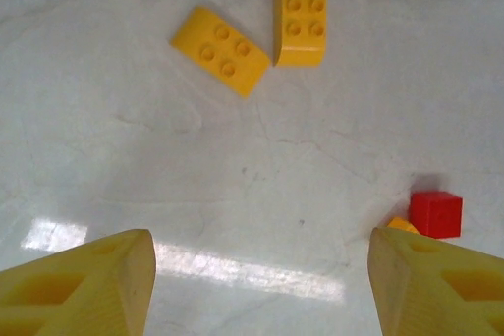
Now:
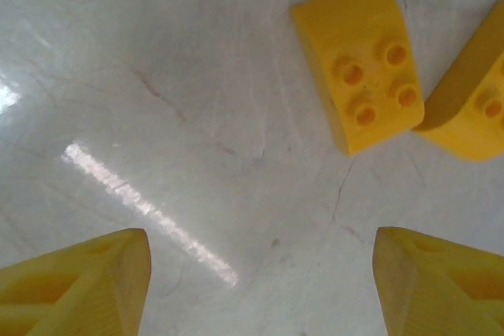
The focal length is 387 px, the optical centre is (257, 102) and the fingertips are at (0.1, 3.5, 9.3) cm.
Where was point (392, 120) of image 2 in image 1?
[246, 65]
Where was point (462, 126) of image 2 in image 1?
[289, 48]
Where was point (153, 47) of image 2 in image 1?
[114, 99]
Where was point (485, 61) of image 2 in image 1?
[279, 9]
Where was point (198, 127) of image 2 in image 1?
[161, 127]
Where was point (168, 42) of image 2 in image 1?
[120, 93]
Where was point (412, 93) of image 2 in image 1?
[246, 47]
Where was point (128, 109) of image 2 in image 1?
[120, 137]
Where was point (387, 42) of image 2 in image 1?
[217, 30]
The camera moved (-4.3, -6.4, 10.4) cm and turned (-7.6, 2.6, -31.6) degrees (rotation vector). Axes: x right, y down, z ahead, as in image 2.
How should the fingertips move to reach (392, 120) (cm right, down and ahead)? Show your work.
Match in image 1: (246, 65)
Lens distortion: small
Without the rotation = (246, 65) rotated by (7.6, -2.6, 31.6) degrees = (264, 10)
Parallax in x = 264 - 392 = -128 px
Pixels from centre = 264 - 257 = 7 px
Depth = (focal length × move right - pixels from centre × move ahead) / parallax = (387 × (-4.3) - 7 × 10.4) / (-128) = (-1664.1 - 72.8) / (-128) = -1736.9 / (-128) = 13.6 cm
Right of the camera = (x - centre x) × depth / focal length = (392 - 257) × 13.6 / 387 = 4.7 cm
Down from the camera = (y - centre y) × depth / focal length = (120 - 102) × 13.6 / 387 = 0.6 cm
From the fingertips = (right, down, depth) - fingertips = (4.7, 0.6, 13.6) - (0.1, 3.5, 9.3) = (4.6, -2.9, 4.3) cm
Is that point where the fingertips would close? no
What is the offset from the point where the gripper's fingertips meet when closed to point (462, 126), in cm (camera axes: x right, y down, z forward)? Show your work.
Match in image 1: (289, 48)
Lens distortion: small
Without the rotation = (289, 48) rotated by (7.6, -2.6, 31.6) degrees = (311, 18)
Parallax in x = 311 - 462 = -151 px
Pixels from centre = 311 - 257 = 54 px
Depth = (focal length × move right - pixels from centre × move ahead) / parallax = (387 × (-4.3) - 54 × 10.4) / (-151) = (-1664.1 - 561.6) / (-151) = -2225.7 / (-151) = 14.7 cm
Right of the camera = (x - centre x) × depth / focal length = (462 - 257) × 14.7 / 387 = 7.8 cm
Down from the camera = (y - centre y) × depth / focal length = (126 - 102) × 14.7 / 387 = 0.9 cm
From the fingertips = (right, down, depth) - fingertips = (7.8, 0.9, 14.7) - (0.1, 3.5, 9.3) = (7.7, -2.6, 5.4) cm
Is that point where the fingertips would close? no
